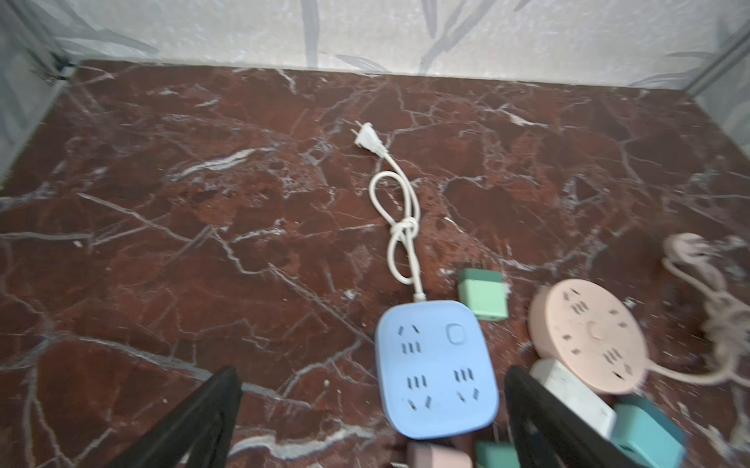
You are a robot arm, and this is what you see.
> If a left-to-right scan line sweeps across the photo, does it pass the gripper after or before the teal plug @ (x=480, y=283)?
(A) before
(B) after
A
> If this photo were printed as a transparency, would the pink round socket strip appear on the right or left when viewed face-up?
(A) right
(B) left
A
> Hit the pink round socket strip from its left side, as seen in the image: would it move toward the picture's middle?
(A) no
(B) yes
A
